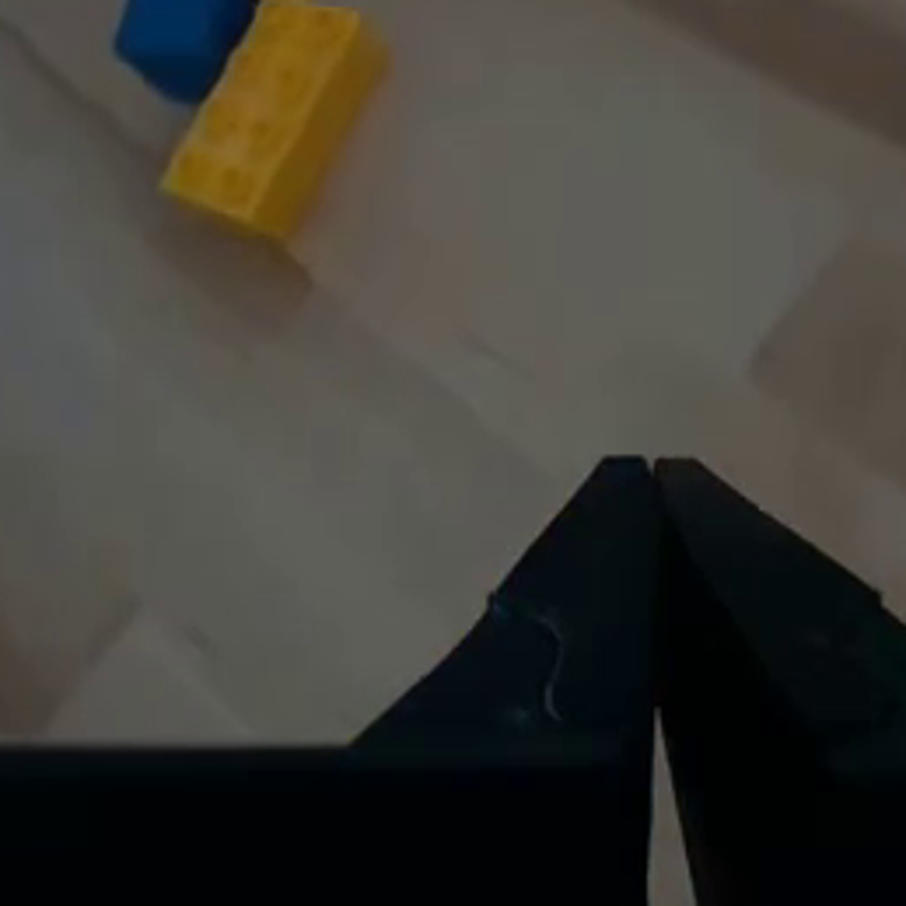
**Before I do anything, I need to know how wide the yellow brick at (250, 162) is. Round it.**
4 centimetres

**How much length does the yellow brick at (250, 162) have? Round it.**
6 centimetres

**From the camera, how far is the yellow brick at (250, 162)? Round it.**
30 centimetres

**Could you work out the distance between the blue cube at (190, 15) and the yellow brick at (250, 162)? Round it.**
5 centimetres

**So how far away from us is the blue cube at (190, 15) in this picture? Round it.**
31 centimetres

